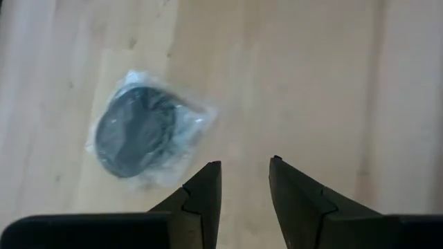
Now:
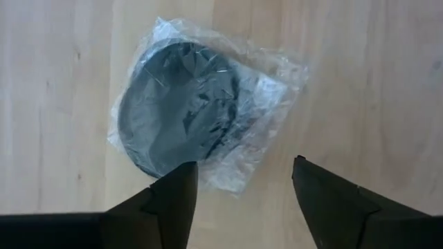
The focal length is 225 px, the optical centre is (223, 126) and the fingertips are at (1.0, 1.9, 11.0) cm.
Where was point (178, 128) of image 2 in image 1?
[136, 142]
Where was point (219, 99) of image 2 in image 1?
[163, 124]
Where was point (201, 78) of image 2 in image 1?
[152, 111]
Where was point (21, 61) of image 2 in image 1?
[22, 87]
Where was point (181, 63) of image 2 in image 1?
[140, 101]
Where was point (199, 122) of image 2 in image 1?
[149, 138]
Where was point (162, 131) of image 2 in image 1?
[125, 143]
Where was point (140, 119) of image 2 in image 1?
[112, 134]
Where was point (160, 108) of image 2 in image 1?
[126, 128]
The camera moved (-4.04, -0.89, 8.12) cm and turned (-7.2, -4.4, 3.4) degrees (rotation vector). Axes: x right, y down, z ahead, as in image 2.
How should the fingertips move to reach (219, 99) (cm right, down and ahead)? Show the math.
In image 1: (163, 124)
Lens distortion: small
With the camera's turn undone = (163, 124) rotated by (7.2, 4.4, -3.4) degrees = (180, 99)
Shift in x = 180 - 219 = -39 px
Pixels from centre = 180 - 223 = -43 px
Depth = (focal length * move right - pixels from centre * move ahead) / shift = (225 * (-4.04) - (-43) * 8.12) / (-39) = (-909 - (-349.16)) / (-39) = -559.84 / (-39) = 14.4 cm
Right of the camera = (x - centre x) * depth / focal length = (219 - 223) * 14.4 / 225 = -0.3 cm
Down from the camera = (y - centre y) * depth / focal length = (99 - 126) * 14.4 / 225 = -1.7 cm
From the fingertips = (right, down, depth) - fingertips = (-0.3, -1.7, 14.4) - (1.0, 1.9, 11.0) = (-1.3, -3.6, 3.4) cm
Between the fingers? no
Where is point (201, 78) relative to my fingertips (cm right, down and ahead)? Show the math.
In image 1: (152, 111)
Lens distortion: small
With the camera's turn undone = (152, 111) rotated by (7.2, 4.4, -3.4) degrees = (168, 87)
Shift in x = 168 - 201 = -33 px
Pixels from centre = 168 - 223 = -55 px
Depth = (focal length * move right - pixels from centre * move ahead) / shift = (225 * (-4.04) - (-55) * 8.12) / (-33) = (-909 - (-446.6)) / (-33) = -462.4 / (-33) = 14.0 cm
Right of the camera = (x - centre x) * depth / focal length = (201 - 223) * 14.0 / 225 = -1.4 cm
Down from the camera = (y - centre y) * depth / focal length = (78 - 126) * 14.0 / 225 = -3.0 cm
From the fingertips = (right, down, depth) - fingertips = (-1.4, -3.0, 14.0) - (1.0, 1.9, 11.0) = (-2.4, -4.9, 3.0) cm
Between the fingers? no
